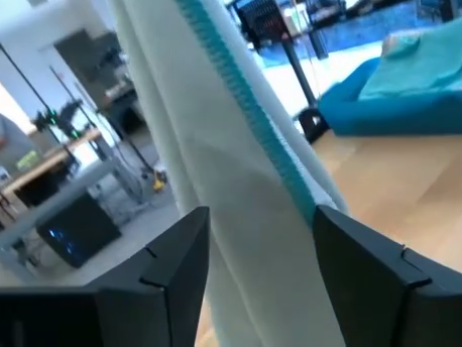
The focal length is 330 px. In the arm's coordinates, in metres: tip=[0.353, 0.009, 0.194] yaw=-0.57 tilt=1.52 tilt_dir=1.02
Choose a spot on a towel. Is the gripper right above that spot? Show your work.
Towel: at (259, 256)
Going straight down, the gripper lands at: (270, 247)
Gap right in the picture ~ -0.005 m
Gap up in the picture ~ 0.000 m
Picture right, in the arm's axes = (cos(yaw), sin(yaw)) = (cos(-0.57), sin(-0.57)) = (0.842, -0.540)
Picture up, in the arm's axes = (-sin(yaw), cos(yaw)) = (0.540, 0.842)
Move = gap right * picture right + gap up * picture up = -0.005 * (0.842, -0.540) + 0.000 * (0.540, 0.842) = (-0.004, 0.003) m
New position = tip + move = (0.353, 0.009) + (-0.004, 0.003) = (0.349, 0.012) m
Distance to move = sqrt((-0.004)**2 + 0.003**2) = 0.005 m
Lined up (within 0.02 m)? 0.005 < 0.02, so yes
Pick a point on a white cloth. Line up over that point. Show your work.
White cloth: at (256, 235)
Going straight down, the gripper lands at: (270, 247)
Gap right in the picture ~ -0.003 m
Gap up in the picture ~ 0.003 m
Picture right, in the arm's axes = (cos(yaw), sin(yaw)) = (cos(-0.57), sin(-0.57)) = (0.842, -0.540)
Picture up, in the arm's axes = (-sin(yaw), cos(yaw)) = (0.540, 0.842)
Move = gap right * picture right + gap up * picture up = -0.003 * (0.842, -0.540) + 0.003 * (0.540, 0.842) = (-0.001, 0.004) m
New position = tip + move = (0.353, 0.009) + (-0.001, 0.004) = (0.352, 0.013) m
Distance to move = sqrt((-0.001)**2 + 0.004**2) = 0.004 m
Lined up to begin with (within 0.02 m)? 0.004 < 0.02, so yes
